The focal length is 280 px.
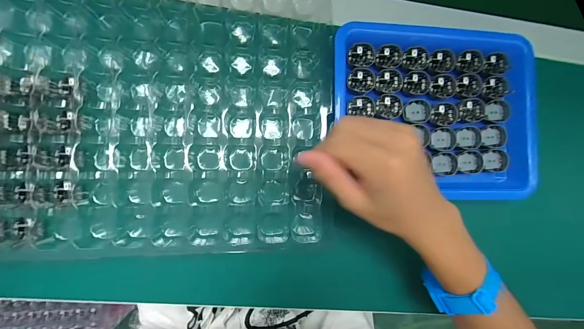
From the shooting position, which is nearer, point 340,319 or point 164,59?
point 164,59

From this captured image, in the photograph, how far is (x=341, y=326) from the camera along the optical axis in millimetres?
382

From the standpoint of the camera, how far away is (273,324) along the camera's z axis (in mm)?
369

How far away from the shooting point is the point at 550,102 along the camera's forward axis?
342 millimetres

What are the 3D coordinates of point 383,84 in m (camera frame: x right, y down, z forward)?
(0.094, -0.082, 0.291)

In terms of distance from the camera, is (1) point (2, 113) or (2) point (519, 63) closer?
(1) point (2, 113)

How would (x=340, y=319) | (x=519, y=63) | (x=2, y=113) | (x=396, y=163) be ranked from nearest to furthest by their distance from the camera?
(x=396, y=163)
(x=2, y=113)
(x=519, y=63)
(x=340, y=319)

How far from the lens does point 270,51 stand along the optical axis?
0.29 meters

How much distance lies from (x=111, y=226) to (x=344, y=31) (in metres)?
0.29

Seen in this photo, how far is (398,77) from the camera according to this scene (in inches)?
11.58

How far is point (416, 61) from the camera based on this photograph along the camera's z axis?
29.5cm

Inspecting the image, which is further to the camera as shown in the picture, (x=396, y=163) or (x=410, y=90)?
(x=410, y=90)

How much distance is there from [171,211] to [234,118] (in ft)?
0.35

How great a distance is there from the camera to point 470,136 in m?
0.30

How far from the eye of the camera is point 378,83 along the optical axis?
0.953 ft

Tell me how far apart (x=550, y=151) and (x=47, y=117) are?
1.602ft

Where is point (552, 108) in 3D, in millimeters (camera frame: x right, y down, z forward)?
(305, -65, 330)

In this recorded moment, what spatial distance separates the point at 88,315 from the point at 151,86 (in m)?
0.64

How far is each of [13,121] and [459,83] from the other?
435 mm

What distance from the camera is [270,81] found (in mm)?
288

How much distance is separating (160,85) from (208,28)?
78 mm

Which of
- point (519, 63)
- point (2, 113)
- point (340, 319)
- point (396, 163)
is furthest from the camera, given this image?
point (340, 319)

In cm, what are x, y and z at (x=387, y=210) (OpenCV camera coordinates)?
(6.8, 3.3, 20.1)
